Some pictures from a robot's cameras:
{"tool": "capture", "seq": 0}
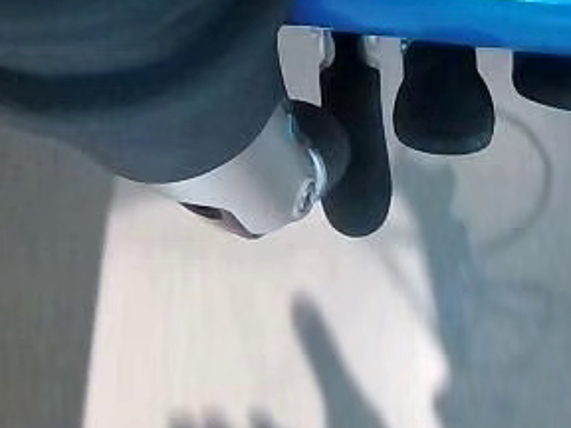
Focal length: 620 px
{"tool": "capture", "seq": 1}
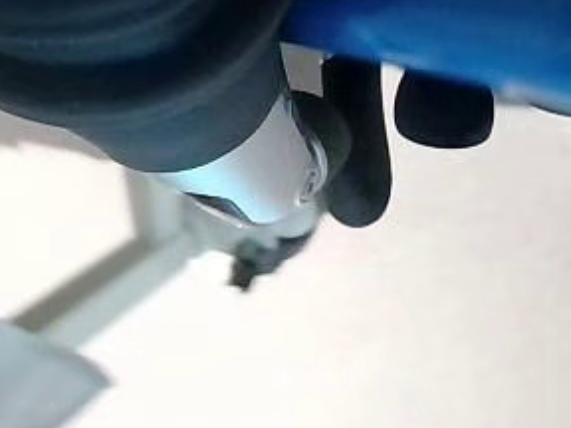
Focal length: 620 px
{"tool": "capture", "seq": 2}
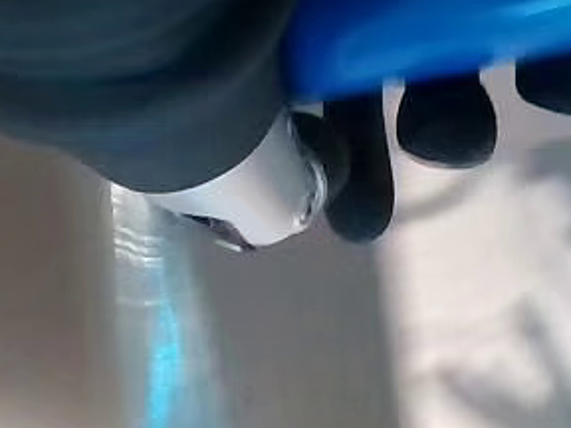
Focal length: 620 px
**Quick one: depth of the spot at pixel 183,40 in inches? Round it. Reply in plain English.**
Approximately 3in.

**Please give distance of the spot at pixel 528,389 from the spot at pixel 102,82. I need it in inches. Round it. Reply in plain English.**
Estimated: 21in.

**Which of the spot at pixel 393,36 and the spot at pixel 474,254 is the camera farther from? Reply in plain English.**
Farther: the spot at pixel 474,254

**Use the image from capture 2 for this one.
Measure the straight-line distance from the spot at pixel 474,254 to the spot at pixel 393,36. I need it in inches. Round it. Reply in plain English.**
~19in

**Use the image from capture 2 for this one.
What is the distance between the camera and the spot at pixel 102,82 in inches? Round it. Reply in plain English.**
Roughly 3in from the viewpoint.

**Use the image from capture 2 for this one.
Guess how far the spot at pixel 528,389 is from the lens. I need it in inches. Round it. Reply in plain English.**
Estimated at 21in.

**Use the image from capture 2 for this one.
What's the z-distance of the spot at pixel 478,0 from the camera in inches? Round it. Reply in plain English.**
The camera is 3in from the spot at pixel 478,0.

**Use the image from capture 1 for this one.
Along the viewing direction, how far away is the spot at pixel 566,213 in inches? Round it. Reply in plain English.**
I'd say 24in.

